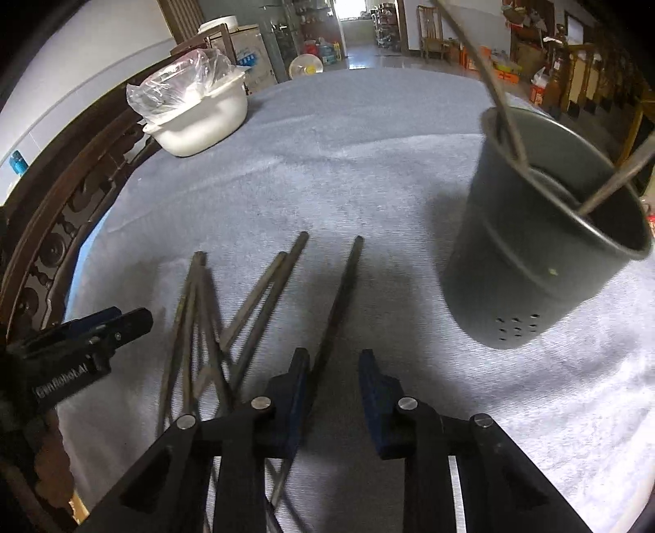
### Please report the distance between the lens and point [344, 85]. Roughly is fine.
0.34 m

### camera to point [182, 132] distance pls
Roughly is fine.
0.25 m

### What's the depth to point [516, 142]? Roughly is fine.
0.06 m

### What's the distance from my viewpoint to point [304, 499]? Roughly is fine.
0.10 m

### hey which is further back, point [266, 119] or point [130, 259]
Point [266, 119]

